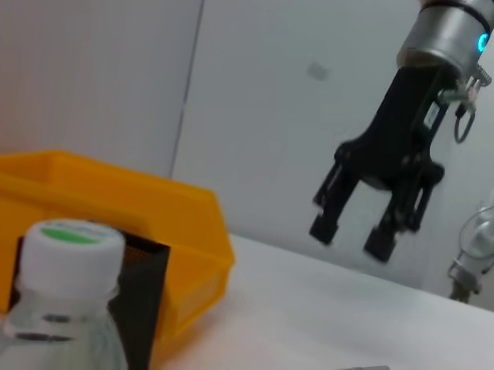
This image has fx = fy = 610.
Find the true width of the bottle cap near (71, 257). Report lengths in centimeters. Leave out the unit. 3.1
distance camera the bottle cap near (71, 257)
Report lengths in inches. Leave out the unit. 7.6
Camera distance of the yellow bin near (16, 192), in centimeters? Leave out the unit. 49.6
